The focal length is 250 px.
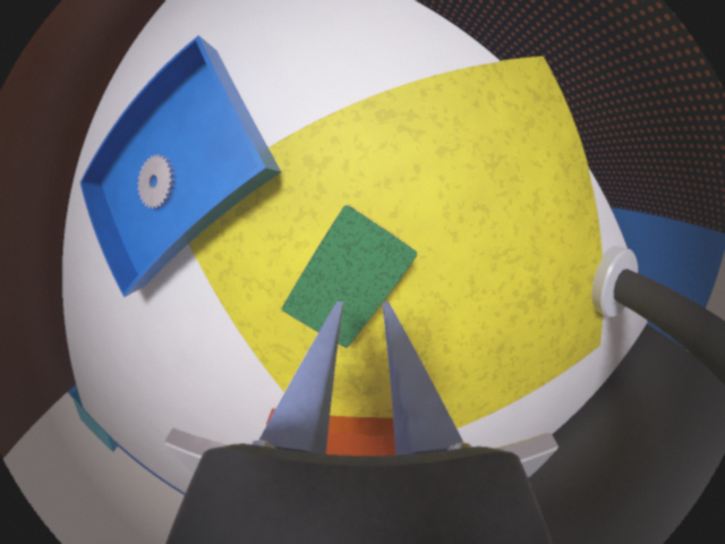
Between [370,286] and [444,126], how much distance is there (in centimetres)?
14.3

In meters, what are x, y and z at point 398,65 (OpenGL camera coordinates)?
(0.030, 0.174, -0.161)

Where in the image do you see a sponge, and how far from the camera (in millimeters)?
[349,273], 179 millimeters

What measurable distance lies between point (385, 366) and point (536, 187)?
22.7 cm

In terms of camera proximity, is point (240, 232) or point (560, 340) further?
point (560, 340)

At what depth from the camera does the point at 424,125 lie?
6.89 inches

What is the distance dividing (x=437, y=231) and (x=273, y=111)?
0.173m

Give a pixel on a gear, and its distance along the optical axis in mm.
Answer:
(163, 185), 177 mm

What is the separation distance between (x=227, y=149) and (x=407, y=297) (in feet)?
0.674

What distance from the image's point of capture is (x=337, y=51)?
0.157m

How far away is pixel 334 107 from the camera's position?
0.570 ft

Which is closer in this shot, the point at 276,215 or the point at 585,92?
the point at 276,215

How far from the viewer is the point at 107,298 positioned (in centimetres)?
23.0

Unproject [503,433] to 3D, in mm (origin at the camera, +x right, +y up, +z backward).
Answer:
(214, -245, -286)

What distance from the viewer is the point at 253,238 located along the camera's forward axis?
0.203 metres

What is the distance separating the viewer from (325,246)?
0.570 ft

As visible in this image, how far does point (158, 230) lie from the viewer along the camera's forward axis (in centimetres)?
19.7

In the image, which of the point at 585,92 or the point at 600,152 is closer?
the point at 585,92

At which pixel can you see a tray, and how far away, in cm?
[196, 153], 17.7 cm

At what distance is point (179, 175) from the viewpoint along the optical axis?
0.182 meters
